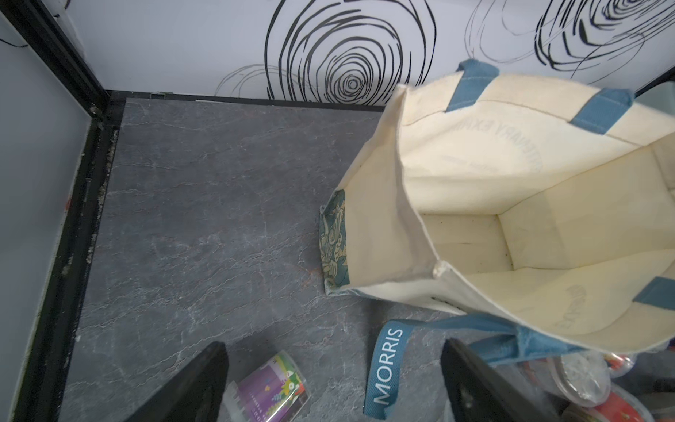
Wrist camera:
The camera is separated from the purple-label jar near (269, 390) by 9.1 inches.
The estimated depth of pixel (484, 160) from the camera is 11.8 inches.
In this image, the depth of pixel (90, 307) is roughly 10.6 inches.
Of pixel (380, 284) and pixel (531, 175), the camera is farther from pixel (531, 175).
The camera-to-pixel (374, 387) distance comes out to 11.8 inches.
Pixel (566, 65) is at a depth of 21.1 inches.
